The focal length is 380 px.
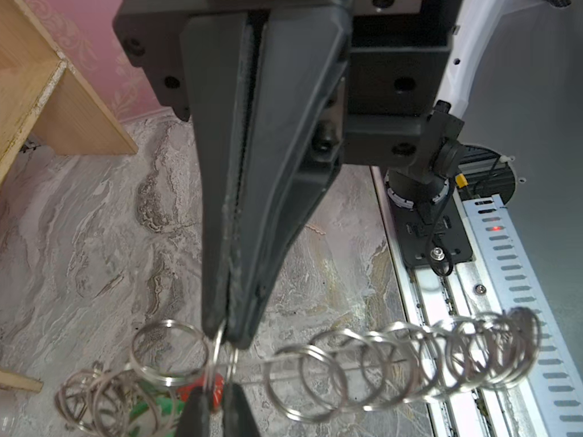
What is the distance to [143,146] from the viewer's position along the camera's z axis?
0.673 meters

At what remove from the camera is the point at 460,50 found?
0.369 meters

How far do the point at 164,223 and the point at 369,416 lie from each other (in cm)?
36.1

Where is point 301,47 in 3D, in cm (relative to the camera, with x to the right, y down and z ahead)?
(0.2, -4.1, 9.6)

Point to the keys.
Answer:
[155,417]

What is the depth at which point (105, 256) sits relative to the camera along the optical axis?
578 mm

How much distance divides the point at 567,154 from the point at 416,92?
473mm

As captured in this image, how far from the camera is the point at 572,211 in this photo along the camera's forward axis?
0.484 meters

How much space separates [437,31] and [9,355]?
0.673 m

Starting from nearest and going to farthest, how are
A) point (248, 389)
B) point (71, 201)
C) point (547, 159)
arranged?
point (248, 389) → point (547, 159) → point (71, 201)

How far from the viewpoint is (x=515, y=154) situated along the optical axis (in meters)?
0.526

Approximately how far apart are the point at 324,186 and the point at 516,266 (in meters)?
0.403

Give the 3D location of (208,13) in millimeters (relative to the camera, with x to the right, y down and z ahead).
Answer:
(-24, -54, 102)

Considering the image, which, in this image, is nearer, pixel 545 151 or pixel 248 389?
pixel 248 389

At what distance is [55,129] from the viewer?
632 mm

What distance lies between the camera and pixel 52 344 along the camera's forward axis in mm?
526

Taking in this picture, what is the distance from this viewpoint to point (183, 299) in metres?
0.520

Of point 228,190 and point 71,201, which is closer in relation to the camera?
point 228,190

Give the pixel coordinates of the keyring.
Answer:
[168,352]
